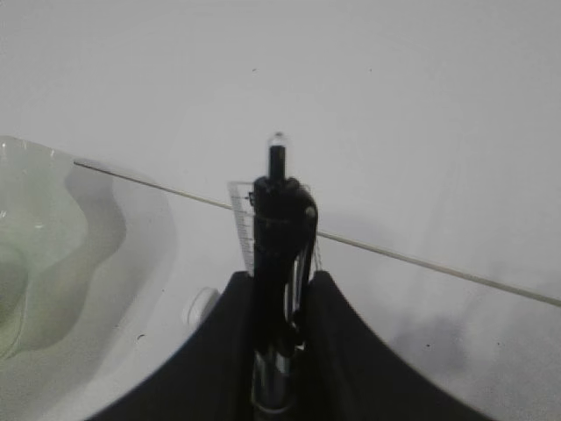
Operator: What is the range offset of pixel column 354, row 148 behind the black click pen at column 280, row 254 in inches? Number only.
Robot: 9.6
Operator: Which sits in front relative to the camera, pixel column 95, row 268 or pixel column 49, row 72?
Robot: pixel column 95, row 268
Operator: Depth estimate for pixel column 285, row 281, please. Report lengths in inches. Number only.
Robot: 4.3
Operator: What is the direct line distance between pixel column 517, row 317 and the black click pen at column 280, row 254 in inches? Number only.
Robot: 7.8
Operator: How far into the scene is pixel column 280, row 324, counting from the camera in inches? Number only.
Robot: 4.4
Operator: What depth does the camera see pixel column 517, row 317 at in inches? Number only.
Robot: 9.6
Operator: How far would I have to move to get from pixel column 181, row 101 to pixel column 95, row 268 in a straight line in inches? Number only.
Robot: 7.5
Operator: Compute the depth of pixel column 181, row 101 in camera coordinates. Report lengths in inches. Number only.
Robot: 16.9
